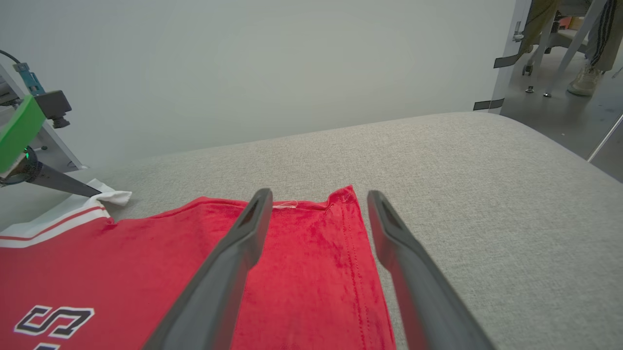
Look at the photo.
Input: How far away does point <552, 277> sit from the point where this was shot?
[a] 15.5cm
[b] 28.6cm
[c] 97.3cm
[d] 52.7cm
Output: a
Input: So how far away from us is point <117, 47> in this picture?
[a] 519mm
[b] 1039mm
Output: a
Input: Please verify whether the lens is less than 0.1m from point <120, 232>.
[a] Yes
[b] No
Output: b
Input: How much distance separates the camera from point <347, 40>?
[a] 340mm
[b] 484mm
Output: b
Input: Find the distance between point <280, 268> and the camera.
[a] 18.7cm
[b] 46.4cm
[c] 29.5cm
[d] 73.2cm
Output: a
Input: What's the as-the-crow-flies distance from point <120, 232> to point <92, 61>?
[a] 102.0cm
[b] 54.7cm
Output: b
